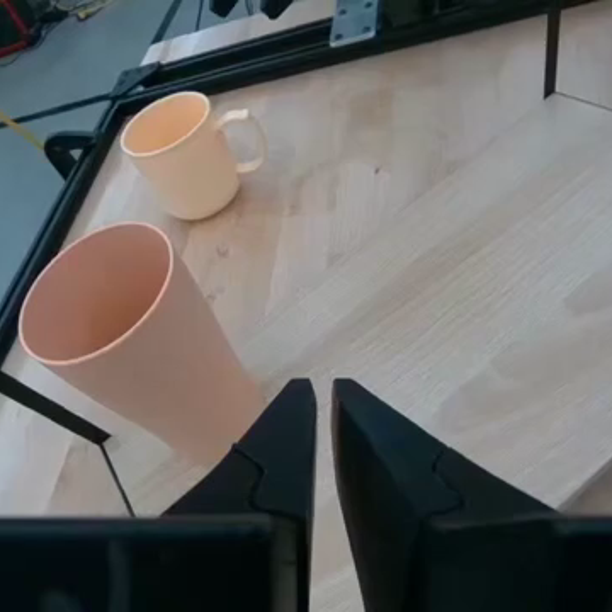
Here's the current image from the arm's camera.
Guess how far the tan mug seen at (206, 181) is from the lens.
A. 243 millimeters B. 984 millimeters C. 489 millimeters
C. 489 millimeters

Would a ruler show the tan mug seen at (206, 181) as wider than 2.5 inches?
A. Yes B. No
A. Yes

